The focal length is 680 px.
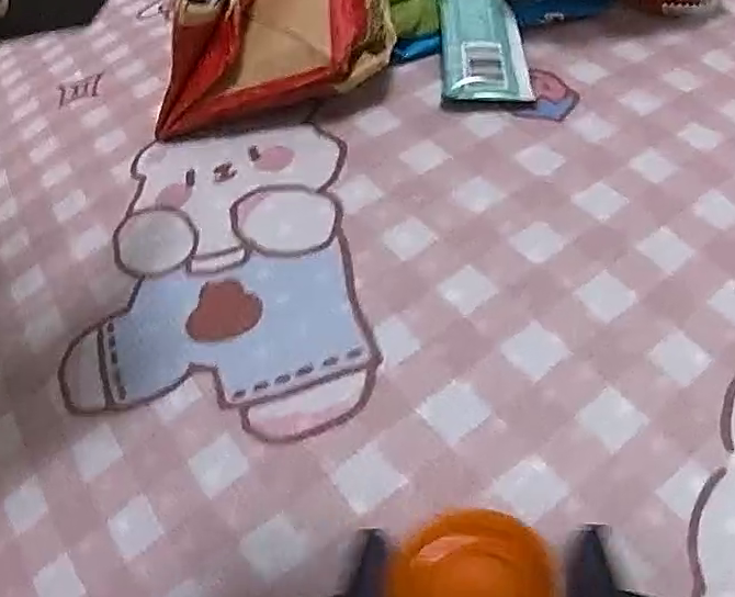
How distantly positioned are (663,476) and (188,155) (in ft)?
0.577

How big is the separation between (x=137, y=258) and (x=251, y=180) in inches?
1.65

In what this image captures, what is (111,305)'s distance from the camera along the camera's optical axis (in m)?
0.182

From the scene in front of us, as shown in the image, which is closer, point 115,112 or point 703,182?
point 703,182

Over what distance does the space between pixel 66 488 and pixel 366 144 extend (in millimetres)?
131

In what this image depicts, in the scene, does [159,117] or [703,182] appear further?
[159,117]

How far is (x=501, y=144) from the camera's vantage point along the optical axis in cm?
19.8

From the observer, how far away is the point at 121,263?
0.192 meters

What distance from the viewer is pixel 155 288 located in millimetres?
183

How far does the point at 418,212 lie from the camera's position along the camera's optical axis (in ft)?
0.605

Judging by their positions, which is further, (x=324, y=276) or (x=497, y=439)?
(x=324, y=276)

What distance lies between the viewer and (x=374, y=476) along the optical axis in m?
0.137

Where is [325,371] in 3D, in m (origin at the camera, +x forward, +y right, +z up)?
(0.156, -0.010, -0.017)

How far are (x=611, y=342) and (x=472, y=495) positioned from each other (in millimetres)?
49

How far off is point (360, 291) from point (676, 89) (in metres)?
0.133

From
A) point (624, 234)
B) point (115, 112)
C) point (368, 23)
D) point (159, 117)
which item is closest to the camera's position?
point (624, 234)

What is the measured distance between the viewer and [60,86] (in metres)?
0.280

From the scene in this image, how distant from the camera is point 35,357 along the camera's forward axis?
17.5 centimetres

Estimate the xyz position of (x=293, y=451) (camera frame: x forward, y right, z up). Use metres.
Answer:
(0.144, -0.017, -0.033)

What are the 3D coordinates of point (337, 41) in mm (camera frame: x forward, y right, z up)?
(196, -11, 78)

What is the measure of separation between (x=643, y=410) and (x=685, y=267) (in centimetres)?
4.5

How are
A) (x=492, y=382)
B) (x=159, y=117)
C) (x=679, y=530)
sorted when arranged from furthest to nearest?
(x=159, y=117), (x=492, y=382), (x=679, y=530)

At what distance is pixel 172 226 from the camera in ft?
0.650
